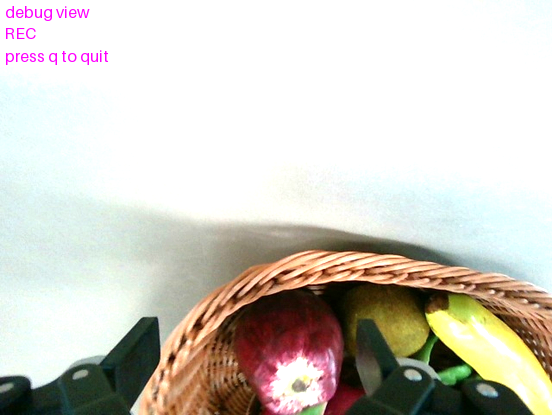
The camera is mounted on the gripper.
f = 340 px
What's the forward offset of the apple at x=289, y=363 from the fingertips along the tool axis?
1.9 centimeters
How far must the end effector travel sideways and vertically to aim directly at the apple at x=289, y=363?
right by 1.6 centimeters; down by 2.4 centimeters
